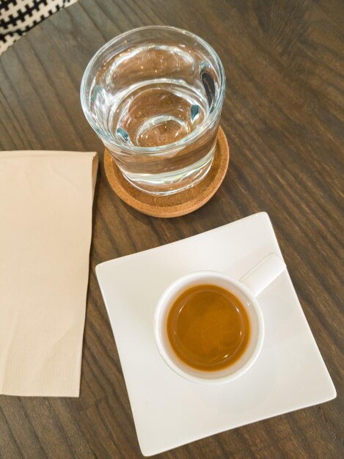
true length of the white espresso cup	9 centimeters.
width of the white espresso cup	6 centimeters.
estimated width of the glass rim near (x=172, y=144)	9 centimeters.
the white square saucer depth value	37 centimeters.
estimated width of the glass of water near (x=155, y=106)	9 centimeters.
